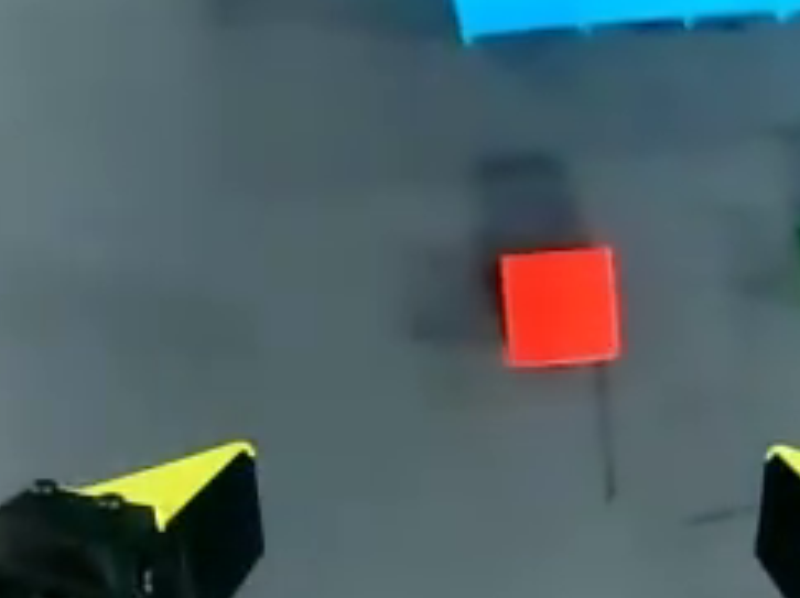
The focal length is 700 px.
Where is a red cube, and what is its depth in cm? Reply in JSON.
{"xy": [560, 289], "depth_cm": 18.3}
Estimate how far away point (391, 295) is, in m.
0.206
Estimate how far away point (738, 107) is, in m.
0.215
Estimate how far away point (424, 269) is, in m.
0.207
